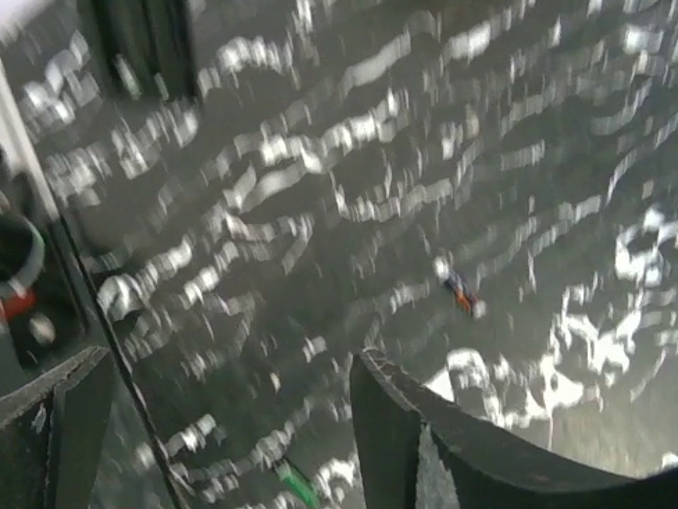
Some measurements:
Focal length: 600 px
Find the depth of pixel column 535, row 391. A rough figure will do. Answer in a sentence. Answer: Seen from the camera, pixel column 535, row 391 lies at a depth of 36 cm.
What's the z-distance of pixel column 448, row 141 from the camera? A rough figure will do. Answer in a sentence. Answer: The range from the camera to pixel column 448, row 141 is 43 cm.
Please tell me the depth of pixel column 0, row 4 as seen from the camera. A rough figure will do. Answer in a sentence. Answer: The range from the camera to pixel column 0, row 4 is 63 cm.
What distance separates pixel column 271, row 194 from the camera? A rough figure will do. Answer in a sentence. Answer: The range from the camera to pixel column 271, row 194 is 46 cm.
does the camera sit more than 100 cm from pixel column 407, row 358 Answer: No.
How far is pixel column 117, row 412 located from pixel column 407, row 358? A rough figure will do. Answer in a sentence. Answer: Pixel column 407, row 358 lies at a distance from pixel column 117, row 412 of about 22 cm.
